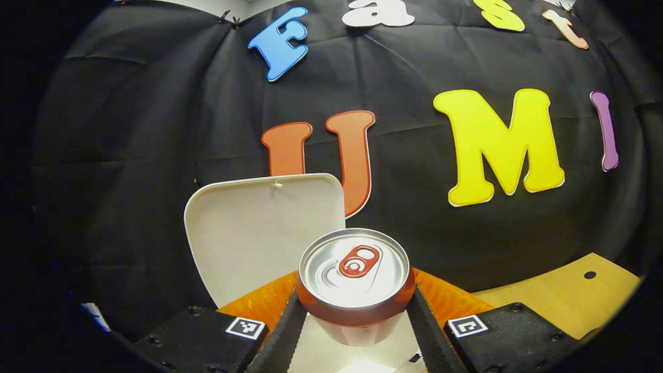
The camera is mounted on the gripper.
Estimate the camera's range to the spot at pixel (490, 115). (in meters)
Along the camera's viewing axis, the spot at pixel (490, 115) is 0.37 meters out.

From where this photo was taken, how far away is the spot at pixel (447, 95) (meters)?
From the lens, the spot at pixel (447, 95) is about 0.40 meters away.

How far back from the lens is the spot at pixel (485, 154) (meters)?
The depth of the spot at pixel (485, 154) is 0.38 meters.

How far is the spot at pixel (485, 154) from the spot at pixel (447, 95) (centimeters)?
The segment joining the spot at pixel (485, 154) and the spot at pixel (447, 95) has a length of 18 centimeters.

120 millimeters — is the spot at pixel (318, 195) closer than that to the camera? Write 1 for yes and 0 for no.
0

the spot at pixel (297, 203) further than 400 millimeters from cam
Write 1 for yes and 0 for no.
0

